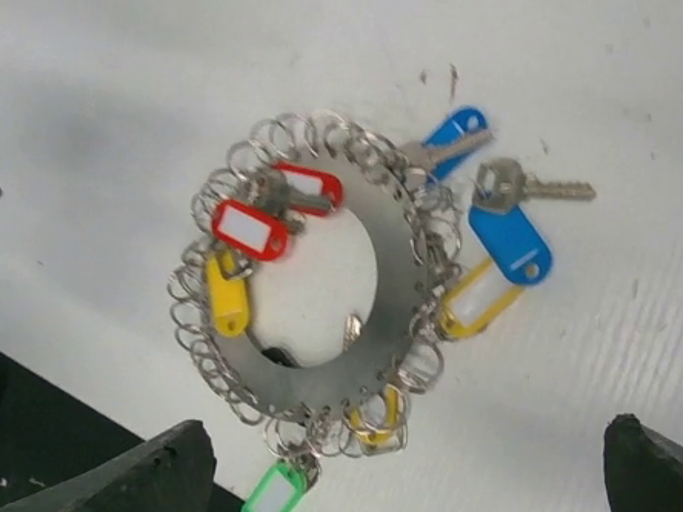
Prompt: Assuming the lens faces north, is the green tag at pixel (282, 489) west or east of the blue tag at pixel (517, 248)?
Response: west

Prompt: If a tape measure were stretched from the blue tag at pixel (517, 248) to the green tag at pixel (282, 489), which way would it unroll in the image, right or left?
Response: left

Prompt: Does the yellow tag at pixel (226, 291) fall inside the right half of the frame?
Response: no

Prompt: If this photo were turned upside down, which would then appear lower in it: the blue tag at pixel (517, 248) or the green tag at pixel (282, 489)?
Response: the blue tag

Prompt: Which side of the yellow tag at pixel (226, 291) do I nudge, left or right, so it ends up farther from the middle of the image?
Response: right

